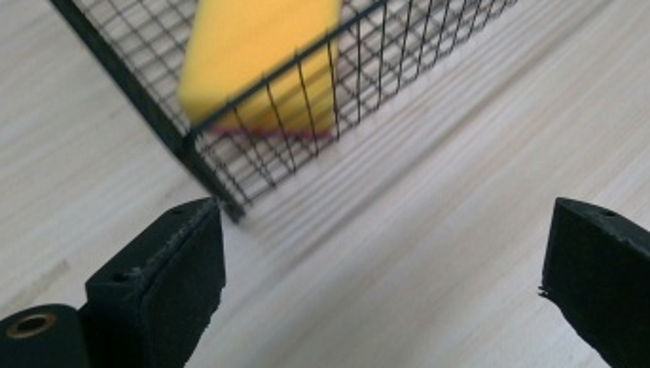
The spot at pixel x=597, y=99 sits 8.1 inches from the camera.
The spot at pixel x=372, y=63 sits 8.9 inches from the camera.
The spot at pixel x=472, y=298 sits 7.0 inches from the camera.
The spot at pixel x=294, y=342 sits 7.0 inches from the camera.
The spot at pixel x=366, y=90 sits 8.6 inches from the camera.
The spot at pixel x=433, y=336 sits 6.8 inches from the camera.
